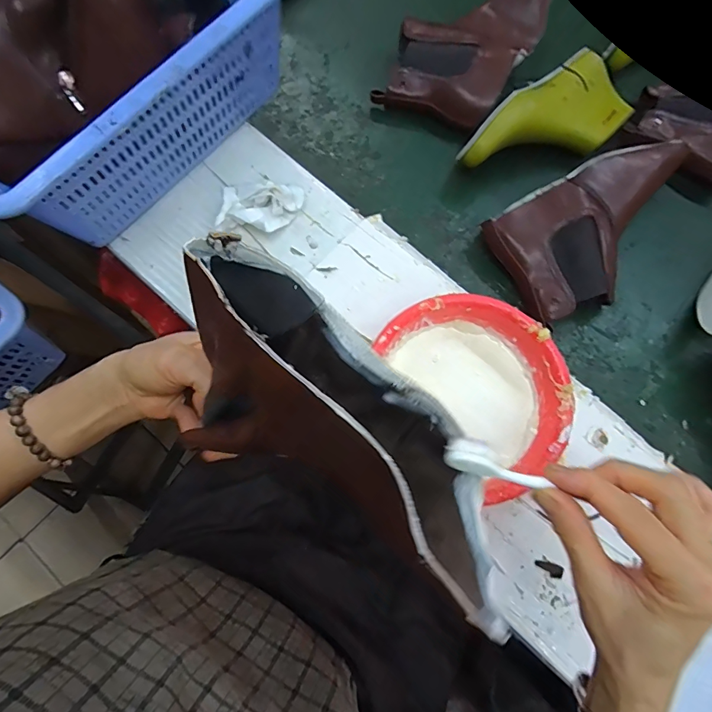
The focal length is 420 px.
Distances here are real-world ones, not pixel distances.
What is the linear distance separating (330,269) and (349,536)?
1.015ft

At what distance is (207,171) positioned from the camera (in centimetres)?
51.7

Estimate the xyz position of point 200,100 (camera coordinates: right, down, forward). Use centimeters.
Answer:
(-16.1, -26.5, 43.5)

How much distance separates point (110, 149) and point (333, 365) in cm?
33.5

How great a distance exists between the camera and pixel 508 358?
0.442 metres

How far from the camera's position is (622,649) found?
23.4cm

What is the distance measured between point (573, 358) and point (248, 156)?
0.469m

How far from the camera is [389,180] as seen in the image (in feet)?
1.885

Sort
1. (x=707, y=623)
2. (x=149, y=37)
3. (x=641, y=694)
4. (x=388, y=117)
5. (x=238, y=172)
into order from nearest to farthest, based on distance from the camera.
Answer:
1. (x=707, y=623)
2. (x=641, y=694)
3. (x=149, y=37)
4. (x=238, y=172)
5. (x=388, y=117)

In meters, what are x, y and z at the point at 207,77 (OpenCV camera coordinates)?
(-0.149, -0.279, 0.421)

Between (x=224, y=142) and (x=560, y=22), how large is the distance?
1.851 feet

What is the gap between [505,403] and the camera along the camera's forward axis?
432 mm

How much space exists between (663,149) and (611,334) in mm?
226

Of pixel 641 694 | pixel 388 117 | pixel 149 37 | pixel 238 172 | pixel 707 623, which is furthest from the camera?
pixel 388 117

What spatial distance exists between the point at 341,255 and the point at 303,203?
0.076m

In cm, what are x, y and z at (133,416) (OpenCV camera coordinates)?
(-17.2, 4.7, 32.4)

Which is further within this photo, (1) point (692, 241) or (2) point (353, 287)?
(1) point (692, 241)

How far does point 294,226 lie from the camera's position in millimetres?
504

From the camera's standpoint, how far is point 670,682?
23.4cm

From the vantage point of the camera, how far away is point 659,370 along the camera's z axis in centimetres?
51.0

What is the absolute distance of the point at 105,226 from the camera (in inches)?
18.25

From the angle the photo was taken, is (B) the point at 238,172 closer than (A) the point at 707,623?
No

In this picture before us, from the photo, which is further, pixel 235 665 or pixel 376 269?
pixel 376 269
